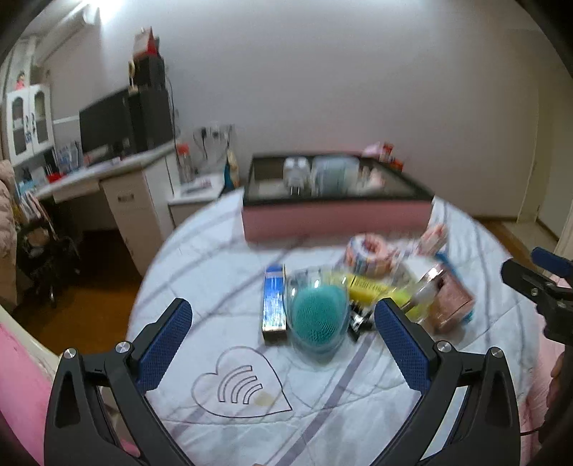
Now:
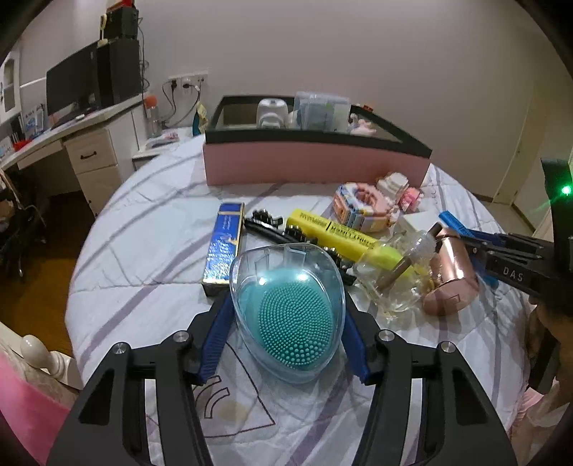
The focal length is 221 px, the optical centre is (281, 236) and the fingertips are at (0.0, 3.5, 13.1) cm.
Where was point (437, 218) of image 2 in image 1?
[432, 259]
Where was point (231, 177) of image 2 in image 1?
[265, 235]
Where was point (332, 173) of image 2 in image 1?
[346, 226]
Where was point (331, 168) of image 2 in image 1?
[345, 223]
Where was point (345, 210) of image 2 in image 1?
[353, 261]
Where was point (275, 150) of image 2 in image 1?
[299, 213]
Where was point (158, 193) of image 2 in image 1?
[205, 247]
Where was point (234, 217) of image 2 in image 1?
[278, 278]
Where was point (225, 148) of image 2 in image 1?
[260, 213]
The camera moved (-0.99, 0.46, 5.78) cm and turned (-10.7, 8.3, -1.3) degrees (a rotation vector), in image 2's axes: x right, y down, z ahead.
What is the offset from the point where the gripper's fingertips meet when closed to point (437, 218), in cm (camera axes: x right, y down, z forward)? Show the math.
In image 1: (432, 259)
Lens distortion: large, but it has little effect on this depth
Without the rotation = (432, 259) rotated by (10.7, -8.3, 1.3) degrees = (389, 220)
Parallax in x = 389 - 437 = -48 px
Pixels from centre = 389 - 281 = 108 px
Depth = (focal length * move right - pixels from centre * move ahead) / parallax = (221 * (-0.99) - 108 * 5.78) / (-48) = (-218.79 - 624.24) / (-48) = -843.03 / (-48) = 17.6 cm
Right of the camera: about 15.2 cm
Down from the camera: about -1.7 cm
Offset = (right, down, depth) - fingertips = (15.2, -1.7, 17.6) - (0.0, 3.5, 13.1) = (15.2, -5.2, 4.5) cm
Between the fingers? no
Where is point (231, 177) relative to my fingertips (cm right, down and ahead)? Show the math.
In image 1: (265, 235)
Lens distortion: too large to triangulate
Estimated depth: about 21.3 cm
Right of the camera: about -5.0 cm
Down from the camera: about -5.9 cm
Offset = (right, down, depth) - fingertips = (-5.0, -5.9, 21.3) - (0.0, 3.5, 13.1) = (-5.0, -9.4, 8.2) cm
Between the fingers? no
